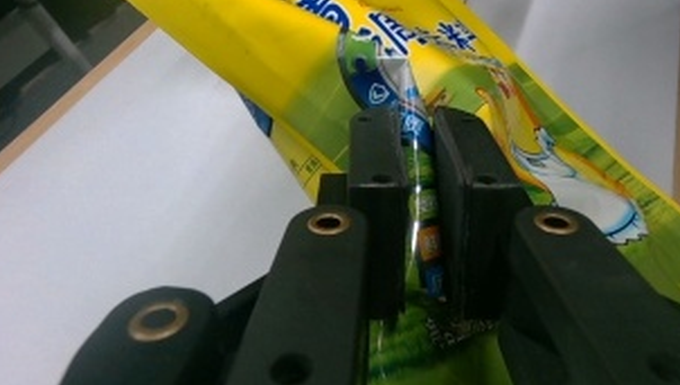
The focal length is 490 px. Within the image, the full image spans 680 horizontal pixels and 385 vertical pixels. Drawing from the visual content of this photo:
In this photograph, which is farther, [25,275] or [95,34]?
[95,34]

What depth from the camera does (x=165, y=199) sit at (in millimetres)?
359

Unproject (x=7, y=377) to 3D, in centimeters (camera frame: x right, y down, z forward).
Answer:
(-18.9, 10.5, 29.9)

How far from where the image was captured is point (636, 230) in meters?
0.128

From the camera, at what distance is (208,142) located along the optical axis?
15.24 inches

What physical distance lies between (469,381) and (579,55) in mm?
302

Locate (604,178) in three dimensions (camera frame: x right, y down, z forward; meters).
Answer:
(0.082, -0.004, 0.145)

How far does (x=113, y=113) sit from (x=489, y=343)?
1.469 ft

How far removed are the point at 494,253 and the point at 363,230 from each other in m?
0.026

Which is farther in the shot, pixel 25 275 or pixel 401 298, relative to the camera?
pixel 25 275

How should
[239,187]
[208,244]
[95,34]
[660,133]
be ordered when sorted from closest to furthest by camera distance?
[660,133] → [208,244] → [239,187] → [95,34]

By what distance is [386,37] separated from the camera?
140mm

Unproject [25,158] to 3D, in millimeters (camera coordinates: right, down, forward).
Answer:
(-277, -31, 453)

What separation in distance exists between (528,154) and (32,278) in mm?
343

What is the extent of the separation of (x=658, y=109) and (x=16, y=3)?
1937 millimetres

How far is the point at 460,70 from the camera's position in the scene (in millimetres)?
131

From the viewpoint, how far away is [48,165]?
1.428 ft

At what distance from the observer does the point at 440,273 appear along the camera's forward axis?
9.9 centimetres

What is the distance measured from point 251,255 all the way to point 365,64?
192 mm

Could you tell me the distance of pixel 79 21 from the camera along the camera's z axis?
2237 millimetres

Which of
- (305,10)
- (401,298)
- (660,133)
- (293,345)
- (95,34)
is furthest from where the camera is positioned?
(95,34)

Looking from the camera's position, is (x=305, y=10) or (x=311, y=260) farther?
(x=305, y=10)

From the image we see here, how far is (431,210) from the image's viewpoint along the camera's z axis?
0.336 feet
